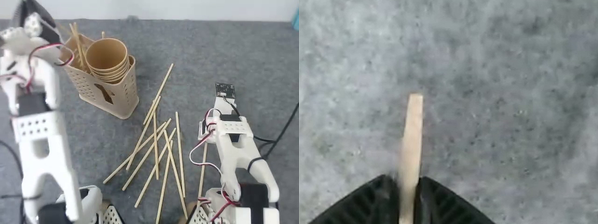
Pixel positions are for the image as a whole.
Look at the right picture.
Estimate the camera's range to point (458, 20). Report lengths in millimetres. 117 millimetres.
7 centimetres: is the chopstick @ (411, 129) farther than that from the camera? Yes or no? Yes.
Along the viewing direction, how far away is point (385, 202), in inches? 4.3 inches.
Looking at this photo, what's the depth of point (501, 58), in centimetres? 12.0 centimetres.
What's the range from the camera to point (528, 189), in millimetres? 129 millimetres.
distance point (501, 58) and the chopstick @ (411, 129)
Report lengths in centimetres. 3.3 centimetres.
